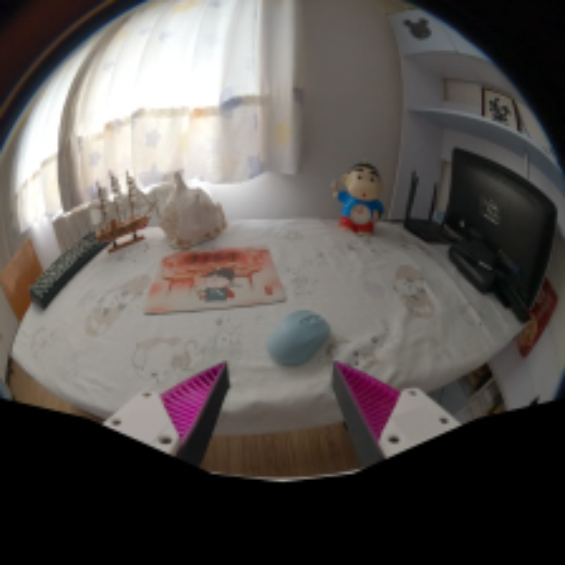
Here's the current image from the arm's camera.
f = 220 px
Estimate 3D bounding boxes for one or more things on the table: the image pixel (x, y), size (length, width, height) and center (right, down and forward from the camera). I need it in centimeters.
- light blue computer mouse: [298, 334]; [8.2, 5.5, 4.1]; [2.3, 7.7, 29.1] cm

